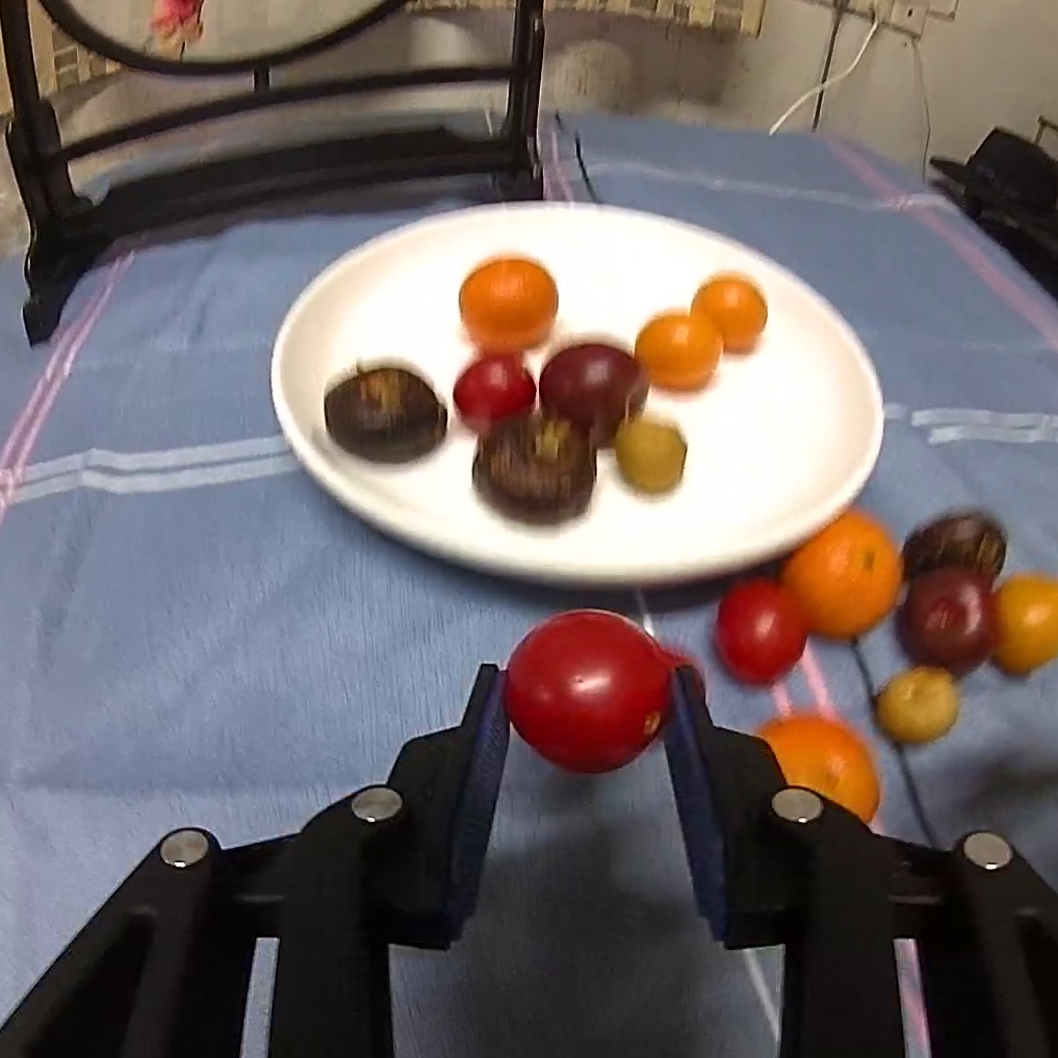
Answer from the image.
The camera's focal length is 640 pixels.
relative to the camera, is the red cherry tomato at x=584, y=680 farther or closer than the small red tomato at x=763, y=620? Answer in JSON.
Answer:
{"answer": "closer"}
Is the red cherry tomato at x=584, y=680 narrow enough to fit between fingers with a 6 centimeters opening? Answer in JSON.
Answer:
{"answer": true}
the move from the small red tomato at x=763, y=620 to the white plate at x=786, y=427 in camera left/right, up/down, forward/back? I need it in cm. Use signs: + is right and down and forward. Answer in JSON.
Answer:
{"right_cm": 3.5, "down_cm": -7.2, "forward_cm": 8.1}
